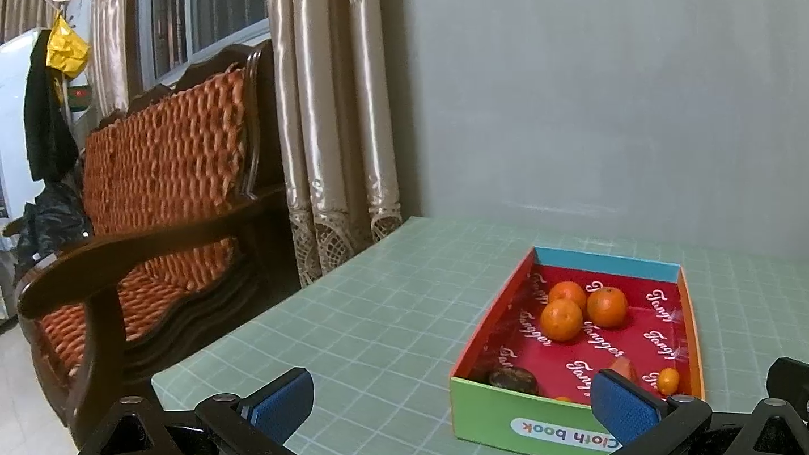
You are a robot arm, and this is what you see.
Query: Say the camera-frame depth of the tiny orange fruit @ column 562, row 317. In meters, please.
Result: Approximately 0.374 metres.
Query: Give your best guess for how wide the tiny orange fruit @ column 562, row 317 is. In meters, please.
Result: Somewhere near 0.039 metres.
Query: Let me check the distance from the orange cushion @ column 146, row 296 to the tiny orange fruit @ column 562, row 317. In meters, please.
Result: 0.993 metres
